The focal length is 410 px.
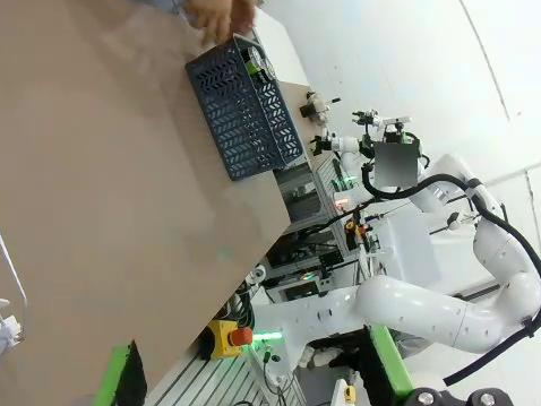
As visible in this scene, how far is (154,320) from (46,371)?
185 millimetres

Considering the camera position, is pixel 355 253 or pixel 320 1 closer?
pixel 355 253

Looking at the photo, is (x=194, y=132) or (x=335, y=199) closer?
(x=194, y=132)

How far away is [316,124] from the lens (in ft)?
9.29

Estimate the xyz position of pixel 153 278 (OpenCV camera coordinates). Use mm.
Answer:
(-156, 101, 523)

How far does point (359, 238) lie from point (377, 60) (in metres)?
2.18

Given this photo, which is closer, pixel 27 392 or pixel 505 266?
pixel 27 392

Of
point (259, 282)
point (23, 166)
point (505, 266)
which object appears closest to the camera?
point (23, 166)

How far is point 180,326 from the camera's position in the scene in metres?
0.54

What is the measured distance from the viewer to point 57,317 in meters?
0.36

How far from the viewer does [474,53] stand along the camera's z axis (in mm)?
3724

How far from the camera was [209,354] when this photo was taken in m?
0.82

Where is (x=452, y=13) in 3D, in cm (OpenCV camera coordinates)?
(190.2, -198.6, 367.5)

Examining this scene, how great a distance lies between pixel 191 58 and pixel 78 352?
70.7 centimetres

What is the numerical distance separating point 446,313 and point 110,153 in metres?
0.74

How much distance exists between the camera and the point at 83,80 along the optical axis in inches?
20.01

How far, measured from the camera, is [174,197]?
2.103 ft

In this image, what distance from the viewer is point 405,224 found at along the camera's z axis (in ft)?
8.92

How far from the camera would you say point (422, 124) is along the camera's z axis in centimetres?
407.8

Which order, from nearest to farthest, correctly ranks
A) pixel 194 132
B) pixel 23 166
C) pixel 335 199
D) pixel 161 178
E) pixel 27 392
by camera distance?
pixel 27 392, pixel 23 166, pixel 161 178, pixel 194 132, pixel 335 199

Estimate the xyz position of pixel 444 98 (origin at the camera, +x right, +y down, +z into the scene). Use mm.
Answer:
(1819, -1100, 3945)

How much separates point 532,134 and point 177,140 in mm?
4317

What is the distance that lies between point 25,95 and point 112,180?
162 mm
